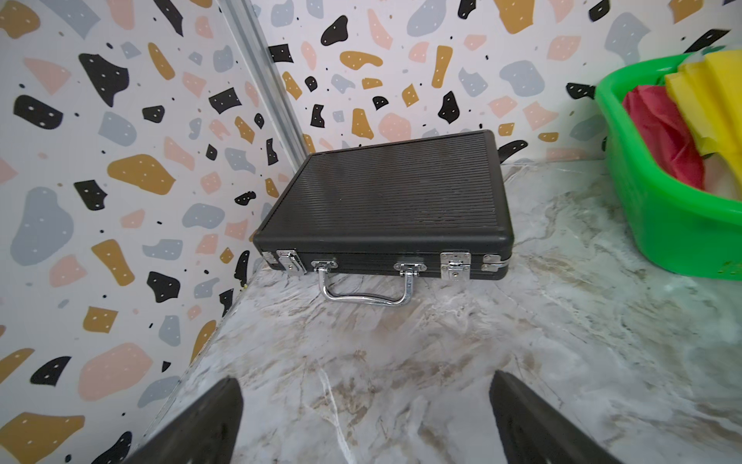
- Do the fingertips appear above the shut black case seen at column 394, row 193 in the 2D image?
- No.
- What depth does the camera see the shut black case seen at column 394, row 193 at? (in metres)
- Maybe 0.314 meters.
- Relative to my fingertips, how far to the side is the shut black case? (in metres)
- About 0.033 meters to the right, I think.
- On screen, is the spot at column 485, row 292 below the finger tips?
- No.
